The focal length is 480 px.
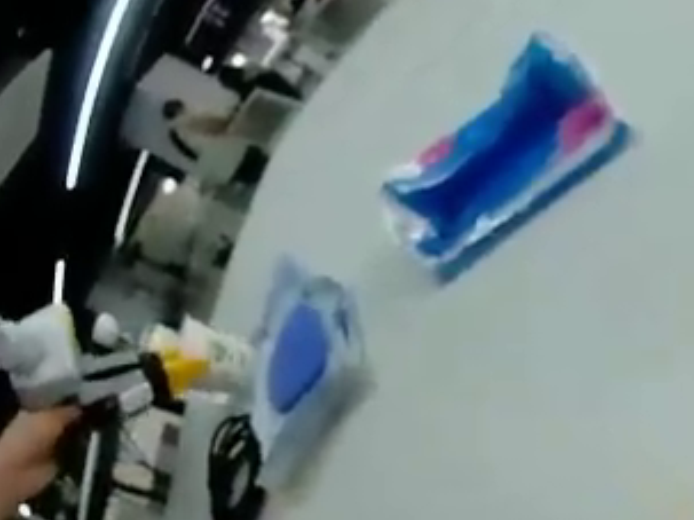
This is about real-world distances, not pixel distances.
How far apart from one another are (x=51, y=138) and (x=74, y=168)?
508 mm

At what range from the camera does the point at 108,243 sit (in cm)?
469.1

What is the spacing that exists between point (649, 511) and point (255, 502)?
29.8 centimetres

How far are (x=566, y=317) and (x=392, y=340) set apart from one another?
0.394 ft

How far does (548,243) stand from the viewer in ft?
0.633

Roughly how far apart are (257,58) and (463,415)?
3.748 m

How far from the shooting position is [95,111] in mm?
4360

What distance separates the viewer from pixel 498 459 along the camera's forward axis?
0.160 meters

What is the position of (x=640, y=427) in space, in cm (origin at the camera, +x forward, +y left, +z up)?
(11.6, -8.5, -4.8)

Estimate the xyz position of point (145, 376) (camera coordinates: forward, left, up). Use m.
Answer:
(0.393, 0.181, -0.095)

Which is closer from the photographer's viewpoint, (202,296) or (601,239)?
(601,239)

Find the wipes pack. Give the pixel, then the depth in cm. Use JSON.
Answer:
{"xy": [303, 353], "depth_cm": 35.3}

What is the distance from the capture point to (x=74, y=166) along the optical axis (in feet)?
14.165

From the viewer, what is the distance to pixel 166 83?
14.580 feet

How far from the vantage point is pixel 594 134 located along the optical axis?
0.189 m

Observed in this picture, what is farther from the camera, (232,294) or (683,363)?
(232,294)

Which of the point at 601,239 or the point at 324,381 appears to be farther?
the point at 324,381

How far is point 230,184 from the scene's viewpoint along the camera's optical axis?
3.510 metres
